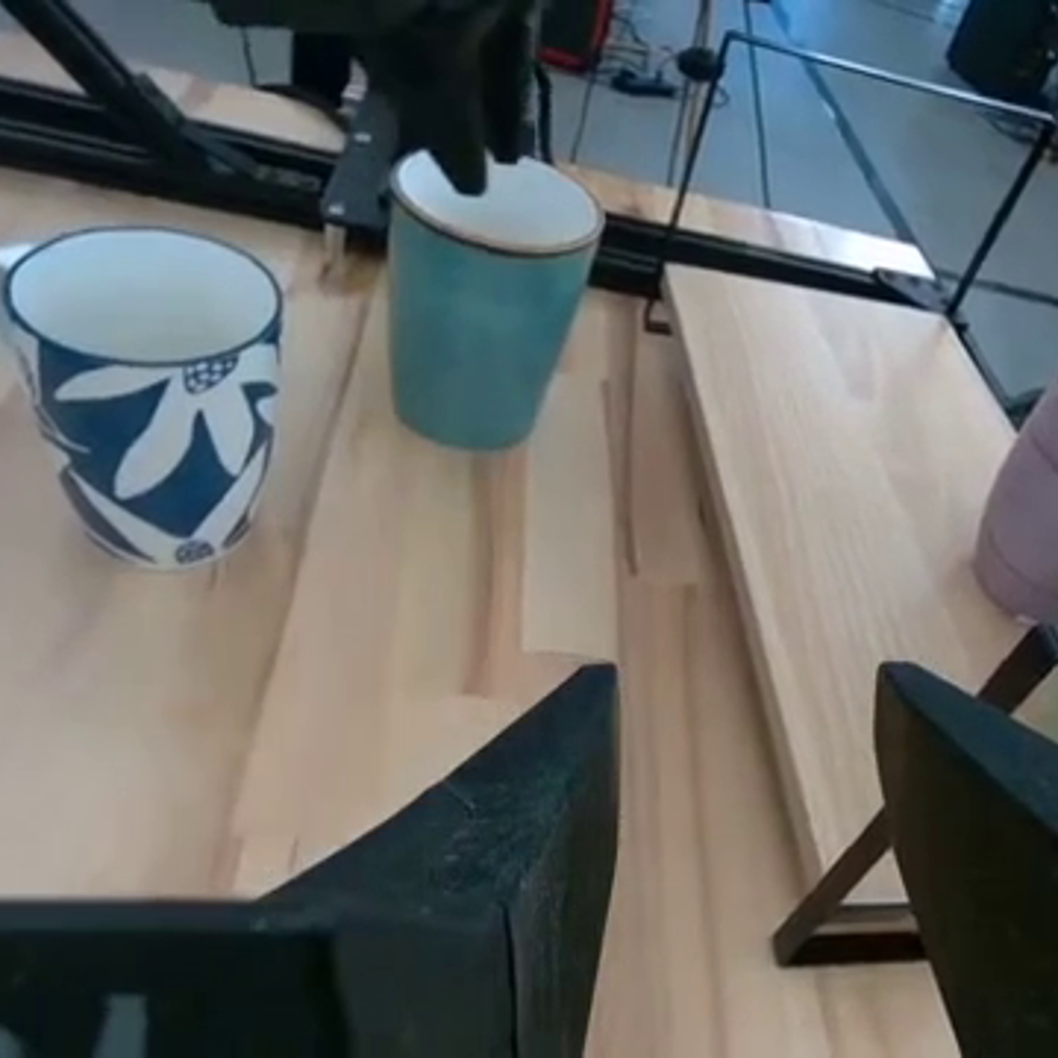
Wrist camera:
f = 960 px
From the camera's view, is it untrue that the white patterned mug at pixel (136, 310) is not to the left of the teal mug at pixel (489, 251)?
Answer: yes
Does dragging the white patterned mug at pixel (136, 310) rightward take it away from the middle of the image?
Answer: no
